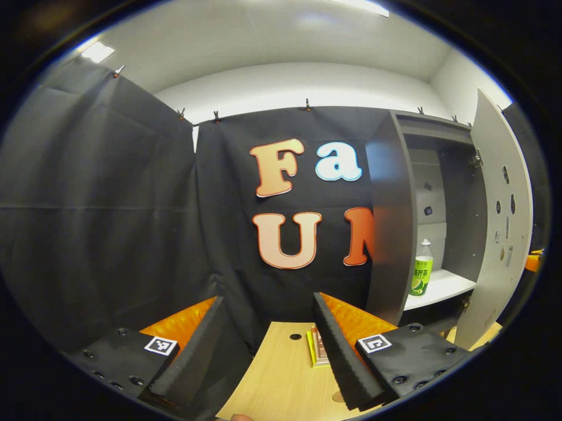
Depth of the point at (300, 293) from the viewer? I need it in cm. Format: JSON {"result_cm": 88.9}
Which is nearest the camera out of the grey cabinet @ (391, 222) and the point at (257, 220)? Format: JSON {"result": "grey cabinet @ (391, 222)"}
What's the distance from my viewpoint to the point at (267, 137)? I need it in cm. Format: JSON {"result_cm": 101.0}
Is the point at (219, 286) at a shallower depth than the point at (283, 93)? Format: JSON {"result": true}
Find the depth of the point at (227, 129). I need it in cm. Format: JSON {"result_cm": 105.3}
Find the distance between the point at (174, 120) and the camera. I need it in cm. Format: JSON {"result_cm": 79.2}
